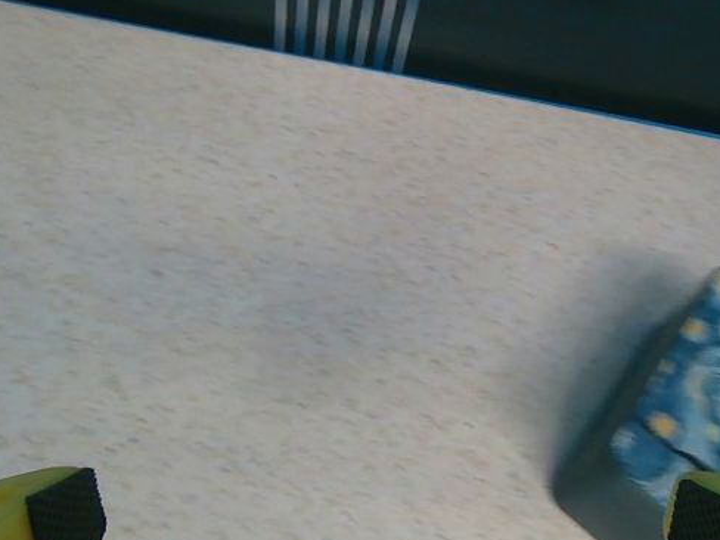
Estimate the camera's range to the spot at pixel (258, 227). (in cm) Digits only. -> 40.8
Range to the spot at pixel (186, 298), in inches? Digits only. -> 14.5
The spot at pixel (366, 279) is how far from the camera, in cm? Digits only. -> 39.7
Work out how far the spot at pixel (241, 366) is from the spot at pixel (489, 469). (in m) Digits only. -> 0.161
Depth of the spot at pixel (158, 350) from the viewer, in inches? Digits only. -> 13.7
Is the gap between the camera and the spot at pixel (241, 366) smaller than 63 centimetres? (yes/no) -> yes
